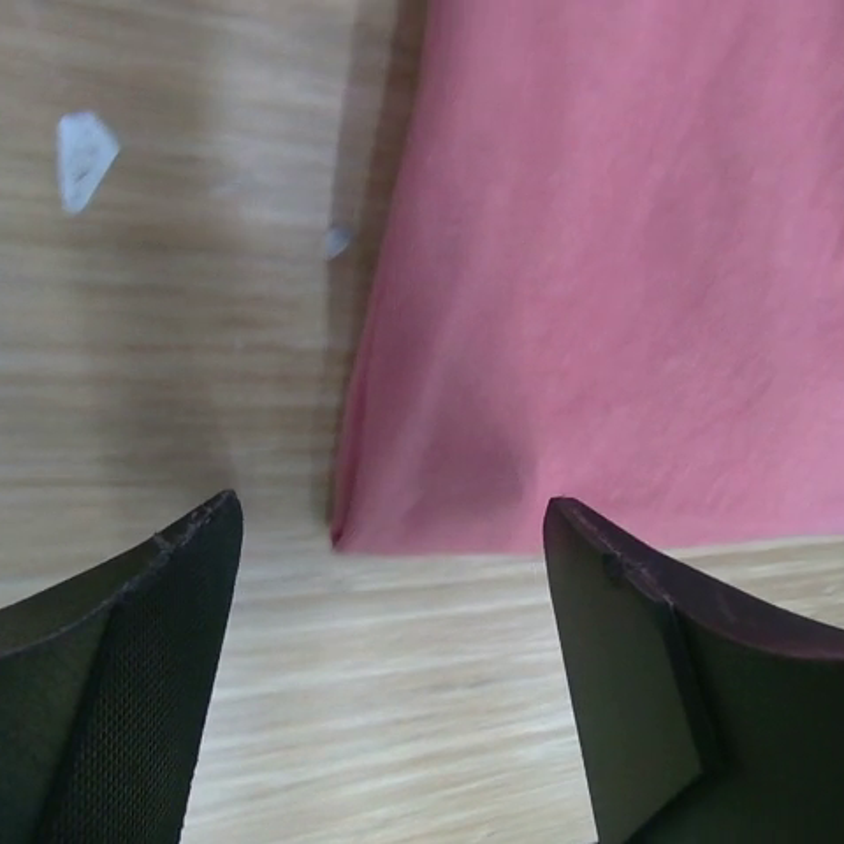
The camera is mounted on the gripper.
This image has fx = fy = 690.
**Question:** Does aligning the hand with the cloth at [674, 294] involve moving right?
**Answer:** yes

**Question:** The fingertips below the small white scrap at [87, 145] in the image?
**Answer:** yes

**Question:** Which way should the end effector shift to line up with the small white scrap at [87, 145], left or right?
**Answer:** left

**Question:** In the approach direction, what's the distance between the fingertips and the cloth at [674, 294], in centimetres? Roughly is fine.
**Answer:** 5

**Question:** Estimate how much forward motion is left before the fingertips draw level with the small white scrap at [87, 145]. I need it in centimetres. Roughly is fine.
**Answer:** 3

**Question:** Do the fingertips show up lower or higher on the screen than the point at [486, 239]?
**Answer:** lower

